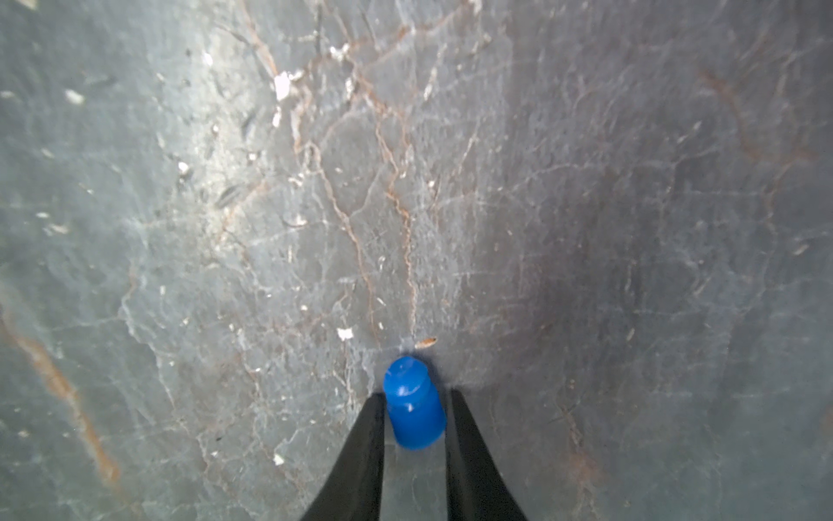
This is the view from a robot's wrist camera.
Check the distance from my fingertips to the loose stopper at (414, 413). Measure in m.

roughly 0.010 m

